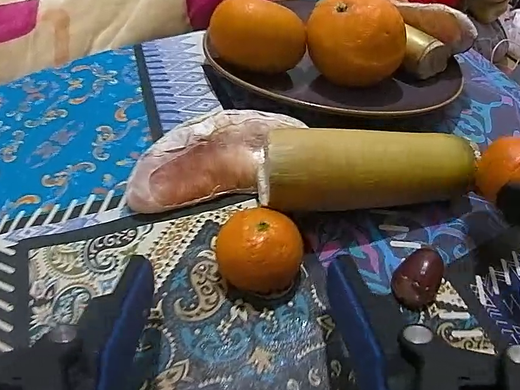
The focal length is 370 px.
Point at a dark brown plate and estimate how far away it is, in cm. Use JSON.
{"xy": [397, 96], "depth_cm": 22.7}
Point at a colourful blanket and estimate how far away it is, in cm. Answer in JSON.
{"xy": [17, 9], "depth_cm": 43.0}
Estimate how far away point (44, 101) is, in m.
0.24
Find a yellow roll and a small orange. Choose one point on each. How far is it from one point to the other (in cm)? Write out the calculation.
Yellow roll: at (311, 168), depth ≈ 13.8 cm
Small orange: at (258, 249), depth ≈ 12.7 cm
Difference in the image plane ≈ 3.5 cm
Depth difference = 13.8 - 12.7 = 1.1 cm
Total distance = sqrt(difference in the image plane^2 + depth difference^2) = sqrt(3.5^2 + 1.1^2) = 3.7 cm
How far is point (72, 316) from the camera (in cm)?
12.7
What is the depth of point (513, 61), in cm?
75.7
